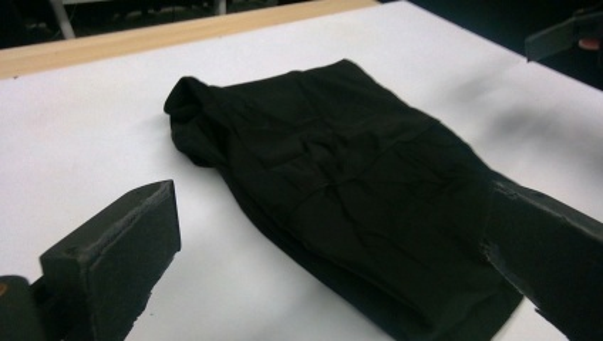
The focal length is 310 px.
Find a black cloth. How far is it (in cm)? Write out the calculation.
Pixel: (359, 182)
Edge pixels: (235, 86), (514, 308)
Size in pixels = sqrt((514 - 235)^2 + (308 - 86)^2) = 357 px
Real size: about 26.5 cm
Distance from the camera = focal length * real size / size in pixels = 310 * 26.5 / 357 = 23.0 cm
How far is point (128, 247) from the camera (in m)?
0.06
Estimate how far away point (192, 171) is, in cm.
22.6
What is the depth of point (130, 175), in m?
0.21
